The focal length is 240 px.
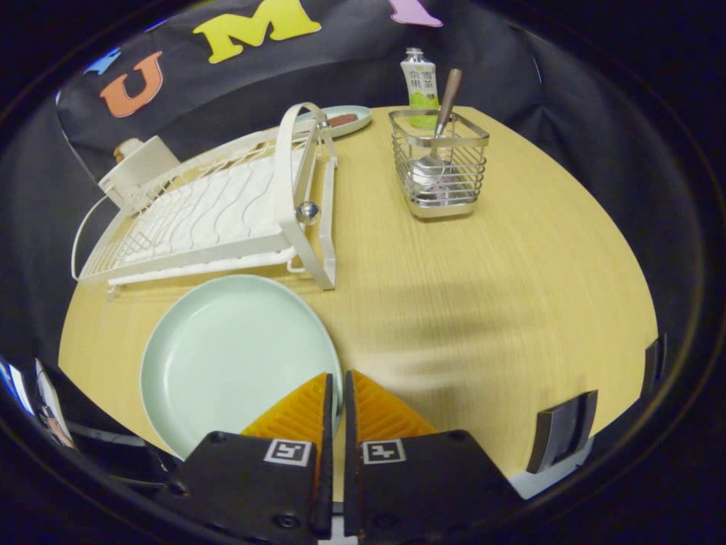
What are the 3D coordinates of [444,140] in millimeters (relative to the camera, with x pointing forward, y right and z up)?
(157, 66, 119)

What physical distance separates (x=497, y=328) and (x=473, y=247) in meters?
0.09

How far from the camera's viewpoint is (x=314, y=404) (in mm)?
102

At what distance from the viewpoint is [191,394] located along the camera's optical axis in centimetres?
15.5

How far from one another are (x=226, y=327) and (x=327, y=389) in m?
0.13

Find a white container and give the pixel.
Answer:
(141, 166)

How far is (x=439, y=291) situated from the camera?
0.627ft

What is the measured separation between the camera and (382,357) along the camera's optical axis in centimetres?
16.4

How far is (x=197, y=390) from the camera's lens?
0.16 metres

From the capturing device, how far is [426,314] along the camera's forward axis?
18.1cm

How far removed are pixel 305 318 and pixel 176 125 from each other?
2.839 feet

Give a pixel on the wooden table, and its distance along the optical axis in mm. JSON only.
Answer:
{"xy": [493, 288], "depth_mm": 185}

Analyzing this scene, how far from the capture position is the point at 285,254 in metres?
0.17

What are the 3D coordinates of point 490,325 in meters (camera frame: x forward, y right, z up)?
(0.166, 0.100, -0.046)

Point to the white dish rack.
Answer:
(213, 212)

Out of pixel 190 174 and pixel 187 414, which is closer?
pixel 187 414

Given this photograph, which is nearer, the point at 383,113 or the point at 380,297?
the point at 380,297

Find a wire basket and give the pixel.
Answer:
(440, 170)

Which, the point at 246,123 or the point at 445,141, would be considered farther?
the point at 246,123

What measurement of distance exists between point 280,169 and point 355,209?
132 mm

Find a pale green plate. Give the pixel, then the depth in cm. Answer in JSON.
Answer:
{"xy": [228, 356], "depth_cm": 17.7}

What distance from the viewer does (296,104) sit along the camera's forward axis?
523 millimetres

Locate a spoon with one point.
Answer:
(444,106)
